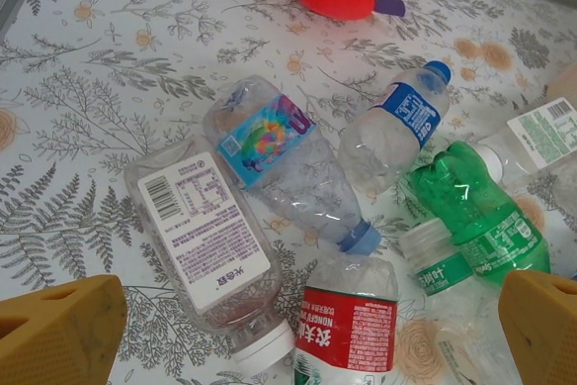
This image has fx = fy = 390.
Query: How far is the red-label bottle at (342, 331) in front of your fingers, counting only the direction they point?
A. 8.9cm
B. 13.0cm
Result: A
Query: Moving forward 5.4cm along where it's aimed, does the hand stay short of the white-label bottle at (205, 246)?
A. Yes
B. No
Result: A
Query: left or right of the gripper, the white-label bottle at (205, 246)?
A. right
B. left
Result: B
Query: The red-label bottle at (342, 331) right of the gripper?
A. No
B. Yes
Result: B
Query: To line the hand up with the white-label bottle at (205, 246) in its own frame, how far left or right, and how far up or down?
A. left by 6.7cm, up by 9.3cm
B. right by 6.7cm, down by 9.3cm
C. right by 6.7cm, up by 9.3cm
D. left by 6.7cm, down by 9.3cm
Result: D
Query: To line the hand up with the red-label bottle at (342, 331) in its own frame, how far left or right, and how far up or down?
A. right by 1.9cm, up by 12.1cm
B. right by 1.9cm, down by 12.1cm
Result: B
